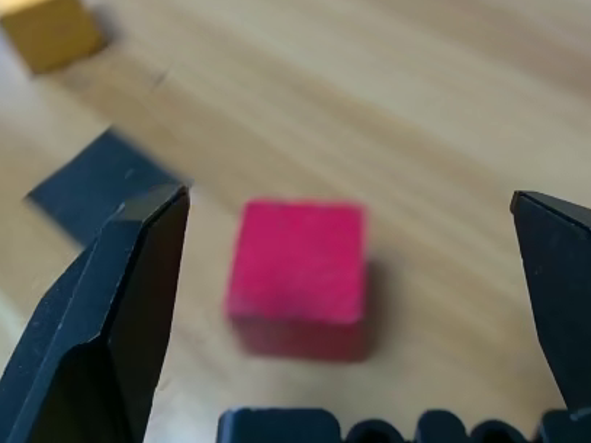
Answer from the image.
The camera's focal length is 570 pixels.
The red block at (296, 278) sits 16.7 cm from the camera.
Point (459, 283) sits 20.5 cm from the camera.
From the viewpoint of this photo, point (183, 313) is 20.9 cm away.
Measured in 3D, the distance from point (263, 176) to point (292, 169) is 1.3 cm.
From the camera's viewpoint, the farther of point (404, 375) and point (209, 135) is point (209, 135).
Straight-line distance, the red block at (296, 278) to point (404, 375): 5.3 cm.
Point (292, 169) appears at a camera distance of 24.2 cm.
